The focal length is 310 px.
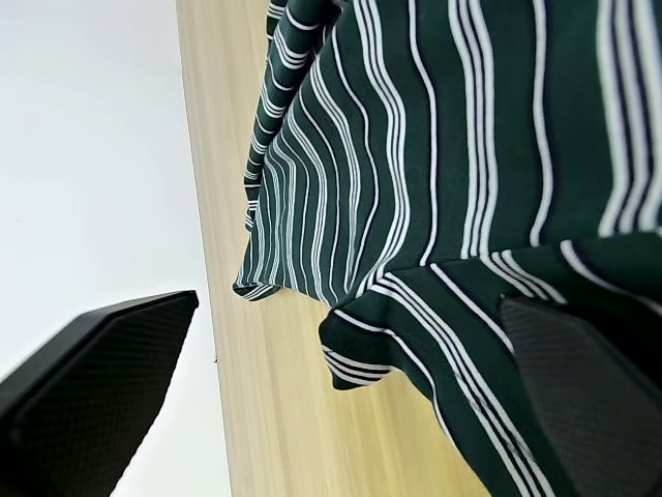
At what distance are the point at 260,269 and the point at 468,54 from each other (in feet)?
0.884

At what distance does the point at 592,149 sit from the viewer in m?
0.078

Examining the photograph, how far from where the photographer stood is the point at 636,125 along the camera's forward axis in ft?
0.230

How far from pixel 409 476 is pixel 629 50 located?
0.176 meters

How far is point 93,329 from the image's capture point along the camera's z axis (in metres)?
0.058

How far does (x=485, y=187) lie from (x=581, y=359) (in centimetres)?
6.3

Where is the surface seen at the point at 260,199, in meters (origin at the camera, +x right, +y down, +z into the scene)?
(-0.077, -0.070, 0.318)

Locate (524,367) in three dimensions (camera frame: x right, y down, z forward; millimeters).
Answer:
(43, 23, 72)

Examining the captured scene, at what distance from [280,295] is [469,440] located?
0.231 metres

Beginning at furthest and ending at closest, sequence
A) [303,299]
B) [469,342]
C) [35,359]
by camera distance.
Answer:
[303,299], [469,342], [35,359]

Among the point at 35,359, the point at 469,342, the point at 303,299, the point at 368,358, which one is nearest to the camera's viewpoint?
the point at 35,359

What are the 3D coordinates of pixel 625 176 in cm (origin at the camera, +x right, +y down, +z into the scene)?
(6.8, -2.1, 7.3)

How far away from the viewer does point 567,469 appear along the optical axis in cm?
6.2

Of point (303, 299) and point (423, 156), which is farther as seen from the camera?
point (303, 299)

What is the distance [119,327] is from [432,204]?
103 millimetres

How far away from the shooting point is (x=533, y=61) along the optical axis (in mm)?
87

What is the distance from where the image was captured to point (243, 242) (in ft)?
1.342

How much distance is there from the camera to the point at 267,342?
35.4cm

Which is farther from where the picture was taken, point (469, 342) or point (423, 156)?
point (423, 156)

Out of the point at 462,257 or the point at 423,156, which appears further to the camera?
the point at 423,156

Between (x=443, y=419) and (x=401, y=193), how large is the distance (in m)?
0.087

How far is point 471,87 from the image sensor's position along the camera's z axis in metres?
0.104

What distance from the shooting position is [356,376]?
12.3 cm
